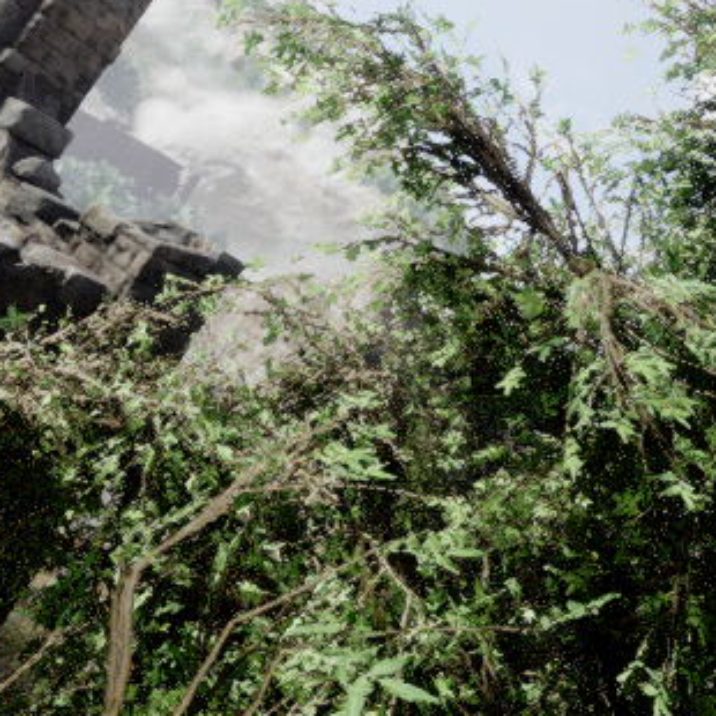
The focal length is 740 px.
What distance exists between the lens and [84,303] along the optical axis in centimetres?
884

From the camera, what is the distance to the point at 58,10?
11226 millimetres

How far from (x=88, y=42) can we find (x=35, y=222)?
11.6 ft

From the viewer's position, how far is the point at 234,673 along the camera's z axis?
178cm

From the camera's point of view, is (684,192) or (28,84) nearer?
(684,192)

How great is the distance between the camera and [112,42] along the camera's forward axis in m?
12.0

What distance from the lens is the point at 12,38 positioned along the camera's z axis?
1126 cm

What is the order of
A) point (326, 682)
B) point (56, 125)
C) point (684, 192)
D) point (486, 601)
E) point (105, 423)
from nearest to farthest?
point (486, 601) < point (684, 192) < point (326, 682) < point (105, 423) < point (56, 125)

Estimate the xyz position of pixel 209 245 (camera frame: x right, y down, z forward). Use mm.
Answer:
(-1851, -1517, 9884)

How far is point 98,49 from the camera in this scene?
12.0 meters

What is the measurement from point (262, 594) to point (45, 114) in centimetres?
984

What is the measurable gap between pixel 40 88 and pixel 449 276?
10344 mm

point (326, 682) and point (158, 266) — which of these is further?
point (158, 266)

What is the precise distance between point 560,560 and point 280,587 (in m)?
1.99

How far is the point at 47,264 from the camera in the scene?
8.37m

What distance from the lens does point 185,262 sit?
910cm

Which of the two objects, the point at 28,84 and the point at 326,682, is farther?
the point at 28,84

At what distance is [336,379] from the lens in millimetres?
5609

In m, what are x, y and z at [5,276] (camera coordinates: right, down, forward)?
(-3.45, -0.92, 8.11)

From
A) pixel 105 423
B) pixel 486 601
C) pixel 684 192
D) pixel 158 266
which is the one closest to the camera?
pixel 486 601

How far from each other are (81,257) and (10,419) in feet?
18.8

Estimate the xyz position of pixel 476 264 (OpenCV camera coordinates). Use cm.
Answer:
(59, -47, 355)

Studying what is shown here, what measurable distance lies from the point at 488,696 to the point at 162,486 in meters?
2.28
